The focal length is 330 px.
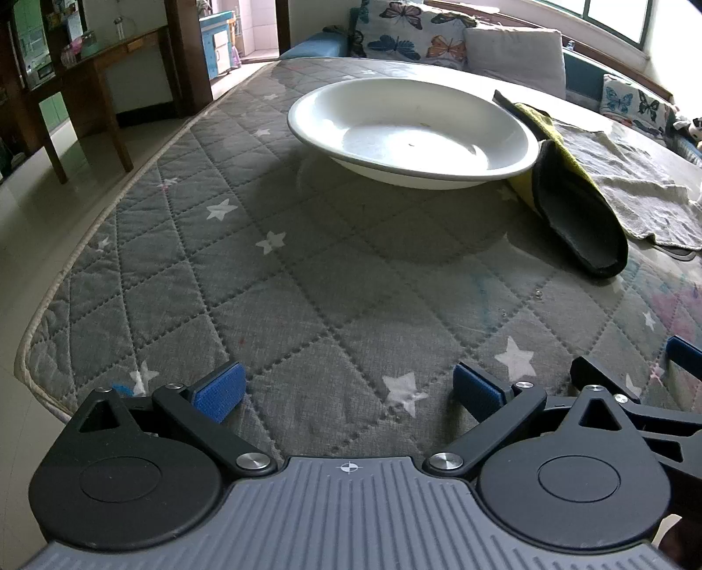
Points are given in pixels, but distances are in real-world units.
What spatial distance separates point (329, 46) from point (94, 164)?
1807mm

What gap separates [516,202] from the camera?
247 millimetres

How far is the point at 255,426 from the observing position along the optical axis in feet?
0.47

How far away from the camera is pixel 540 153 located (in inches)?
8.65

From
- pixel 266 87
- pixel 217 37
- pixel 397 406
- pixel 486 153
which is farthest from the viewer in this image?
pixel 217 37

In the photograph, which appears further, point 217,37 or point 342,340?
point 217,37

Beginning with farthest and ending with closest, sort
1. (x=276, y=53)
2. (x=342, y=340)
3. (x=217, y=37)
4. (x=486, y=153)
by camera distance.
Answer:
(x=276, y=53) → (x=217, y=37) → (x=486, y=153) → (x=342, y=340)

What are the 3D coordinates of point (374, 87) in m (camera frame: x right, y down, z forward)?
(0.028, -0.229, 0.324)

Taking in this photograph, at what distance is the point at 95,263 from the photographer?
0.21 m

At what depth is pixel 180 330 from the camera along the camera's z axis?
0.17m

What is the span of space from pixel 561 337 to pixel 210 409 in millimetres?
192

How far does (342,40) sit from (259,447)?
175.8 cm

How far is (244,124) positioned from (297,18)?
5.826 feet

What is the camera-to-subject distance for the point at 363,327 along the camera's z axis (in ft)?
0.58

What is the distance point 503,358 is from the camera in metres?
0.16

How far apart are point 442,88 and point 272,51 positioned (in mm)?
3968

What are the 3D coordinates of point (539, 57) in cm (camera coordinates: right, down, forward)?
(100.3, -121.5, 118.1)

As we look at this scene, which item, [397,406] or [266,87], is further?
[266,87]

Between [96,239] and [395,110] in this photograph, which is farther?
[395,110]

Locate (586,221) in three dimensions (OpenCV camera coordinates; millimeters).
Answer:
(199, -56, 218)

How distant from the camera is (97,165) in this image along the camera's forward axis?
5.421 ft

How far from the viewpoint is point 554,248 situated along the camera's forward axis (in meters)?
0.21

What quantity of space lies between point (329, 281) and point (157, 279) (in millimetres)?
119
